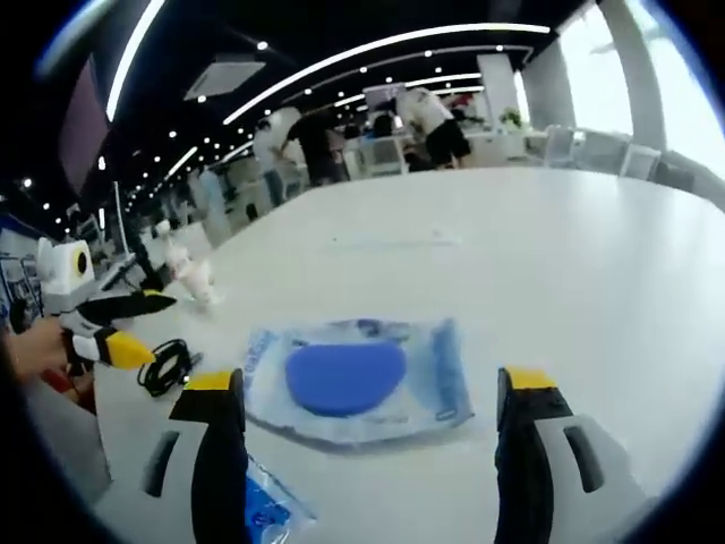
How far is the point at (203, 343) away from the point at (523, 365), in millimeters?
388
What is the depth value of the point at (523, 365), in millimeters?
154
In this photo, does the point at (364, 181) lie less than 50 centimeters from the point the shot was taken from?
No.
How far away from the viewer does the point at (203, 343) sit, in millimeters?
278
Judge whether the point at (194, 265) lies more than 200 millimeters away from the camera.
Yes.
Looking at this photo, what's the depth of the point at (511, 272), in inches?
10.1
